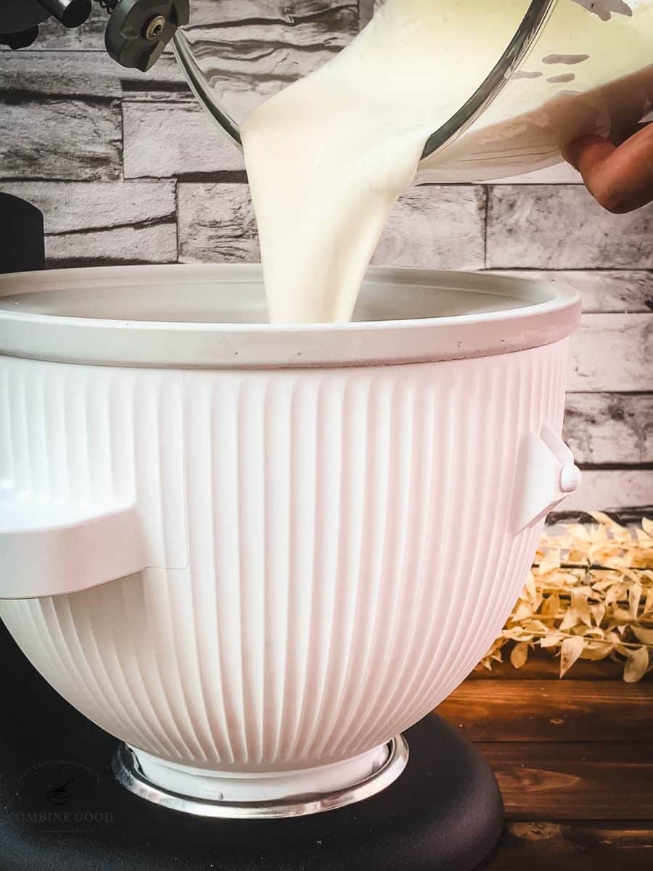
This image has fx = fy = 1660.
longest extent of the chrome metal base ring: 4.3 inches
